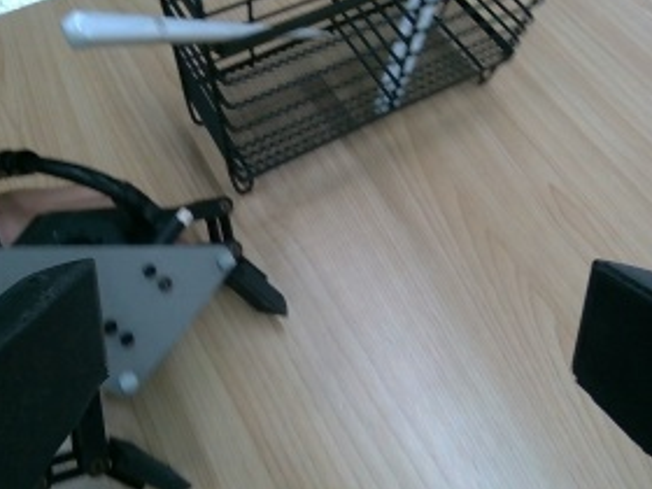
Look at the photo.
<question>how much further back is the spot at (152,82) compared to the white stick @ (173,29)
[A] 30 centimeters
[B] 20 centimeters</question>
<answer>[B]</answer>
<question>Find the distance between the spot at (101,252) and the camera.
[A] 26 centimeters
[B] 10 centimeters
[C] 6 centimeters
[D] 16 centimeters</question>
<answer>[D]</answer>
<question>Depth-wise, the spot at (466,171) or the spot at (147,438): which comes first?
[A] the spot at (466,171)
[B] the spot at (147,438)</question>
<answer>[B]</answer>
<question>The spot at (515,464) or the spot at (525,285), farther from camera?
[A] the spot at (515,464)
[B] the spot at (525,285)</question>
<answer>[B]</answer>
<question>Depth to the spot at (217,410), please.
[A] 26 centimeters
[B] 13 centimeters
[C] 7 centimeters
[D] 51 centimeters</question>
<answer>[A]</answer>
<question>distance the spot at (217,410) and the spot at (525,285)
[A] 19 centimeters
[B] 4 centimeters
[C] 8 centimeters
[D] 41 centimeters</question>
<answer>[A]</answer>
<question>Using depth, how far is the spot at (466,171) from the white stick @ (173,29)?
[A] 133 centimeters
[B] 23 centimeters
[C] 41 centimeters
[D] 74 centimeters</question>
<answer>[B]</answer>
